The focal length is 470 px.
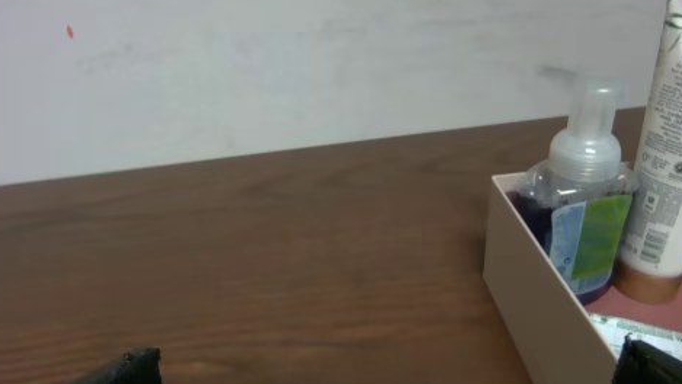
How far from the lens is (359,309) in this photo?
0.355m

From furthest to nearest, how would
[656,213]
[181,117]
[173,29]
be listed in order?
[181,117] > [173,29] > [656,213]

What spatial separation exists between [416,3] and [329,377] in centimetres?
44.0

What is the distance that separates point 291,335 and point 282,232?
0.137m

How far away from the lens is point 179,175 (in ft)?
1.927

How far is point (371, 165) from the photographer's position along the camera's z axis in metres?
0.567

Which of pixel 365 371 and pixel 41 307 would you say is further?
pixel 41 307

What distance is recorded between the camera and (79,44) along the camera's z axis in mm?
547

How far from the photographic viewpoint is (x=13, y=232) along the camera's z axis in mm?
506

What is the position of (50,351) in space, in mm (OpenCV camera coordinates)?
(-207, 114, 349)

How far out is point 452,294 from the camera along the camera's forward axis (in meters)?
0.359

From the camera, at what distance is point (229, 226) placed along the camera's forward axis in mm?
476

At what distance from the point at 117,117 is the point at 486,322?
488 mm

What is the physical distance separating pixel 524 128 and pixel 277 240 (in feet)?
1.252

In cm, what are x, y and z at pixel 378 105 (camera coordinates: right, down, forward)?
(5.0, -11.2, 61.5)

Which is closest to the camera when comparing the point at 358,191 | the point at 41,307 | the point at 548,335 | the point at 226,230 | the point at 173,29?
the point at 548,335

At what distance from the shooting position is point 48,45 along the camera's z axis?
0.545 metres

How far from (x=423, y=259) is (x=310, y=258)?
0.099 m

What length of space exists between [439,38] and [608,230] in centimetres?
36.4

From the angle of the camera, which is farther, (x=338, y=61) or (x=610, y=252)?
(x=338, y=61)

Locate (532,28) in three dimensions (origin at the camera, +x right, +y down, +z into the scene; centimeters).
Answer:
(24.6, -21.0, 58.9)

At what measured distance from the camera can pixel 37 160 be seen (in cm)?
60.2

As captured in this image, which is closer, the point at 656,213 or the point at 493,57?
the point at 656,213
